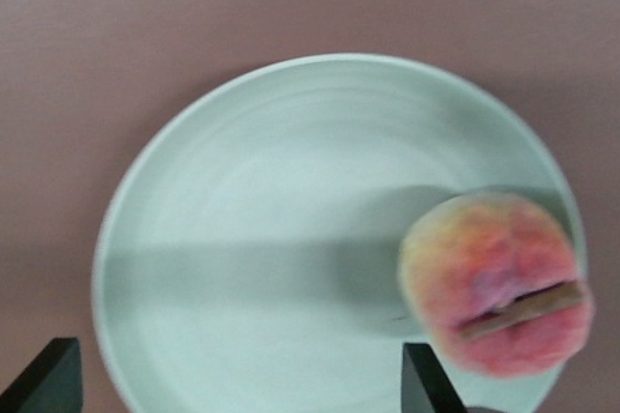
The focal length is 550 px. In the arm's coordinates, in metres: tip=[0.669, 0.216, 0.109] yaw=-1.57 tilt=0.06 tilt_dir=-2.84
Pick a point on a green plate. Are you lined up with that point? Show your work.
Green plate: pixel (251, 237)
Where the gripper would land: (254, 238)
Gap right in the picture ≈ -0.001 m
Gap up in the picture ≈ 0.001 m
Picture right, in the arm's axes = (cos(yaw), sin(yaw)) = (cos(-1.57), sin(-1.57)) = (0.001, -1.000)
Picture up, in the arm's axes = (-sin(yaw), cos(yaw)) = (1.000, 0.001)
Move = gap right × picture right + gap up × picture up = -0.001 × (0.001, -1.000) + 0.001 × (1.000, 0.001) = (0.001, 0.001) m
Target = tip + move = (0.669, 0.216) + (0.001, 0.001) = (0.670, 0.217) m
Distance to move = √(0.001² + 0.001²) = 0.001 m
Lined up (within 0.02 m)? 0.001 < 0.02, so yes
